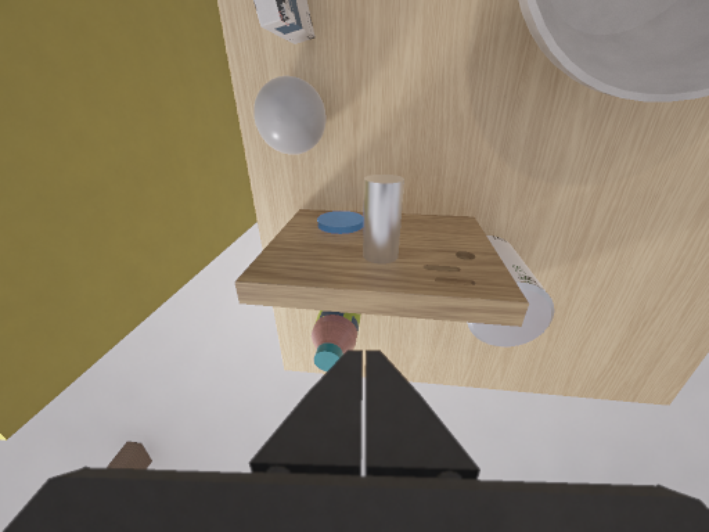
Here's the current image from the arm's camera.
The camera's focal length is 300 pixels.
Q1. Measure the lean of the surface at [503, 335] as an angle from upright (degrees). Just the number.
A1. 90

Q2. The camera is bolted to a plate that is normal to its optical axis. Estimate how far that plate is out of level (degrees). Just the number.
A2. 30

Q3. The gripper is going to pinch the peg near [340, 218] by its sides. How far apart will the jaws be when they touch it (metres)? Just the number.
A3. 0.05

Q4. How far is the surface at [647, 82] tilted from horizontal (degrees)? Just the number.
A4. 70

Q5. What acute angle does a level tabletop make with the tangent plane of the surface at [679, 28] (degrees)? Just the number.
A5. 55

